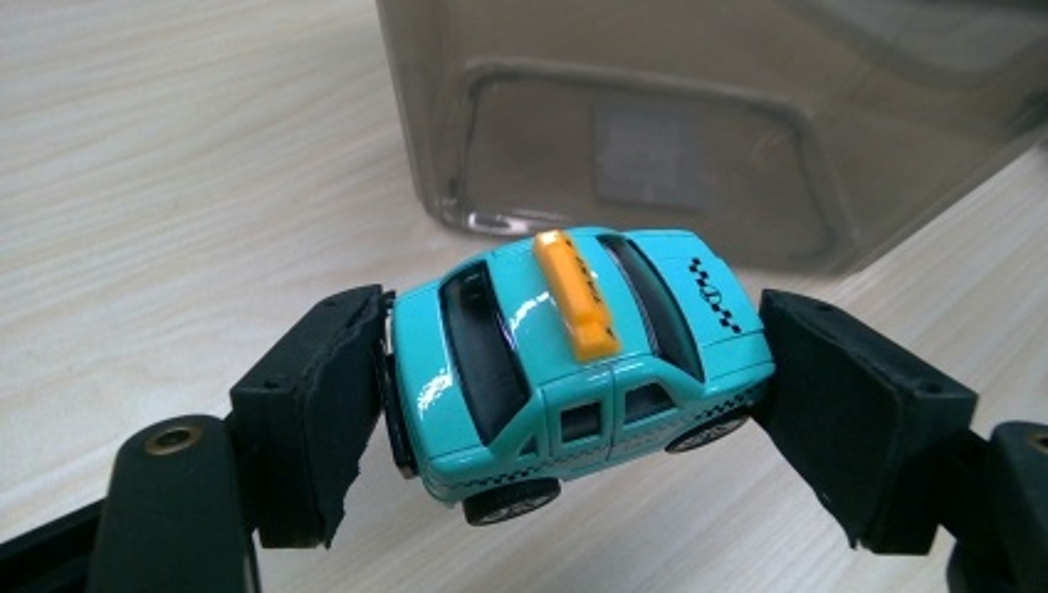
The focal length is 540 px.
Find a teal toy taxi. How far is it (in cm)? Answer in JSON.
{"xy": [582, 359], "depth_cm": 7.8}
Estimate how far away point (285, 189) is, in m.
0.228
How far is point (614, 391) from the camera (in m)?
0.079
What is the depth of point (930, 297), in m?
0.236
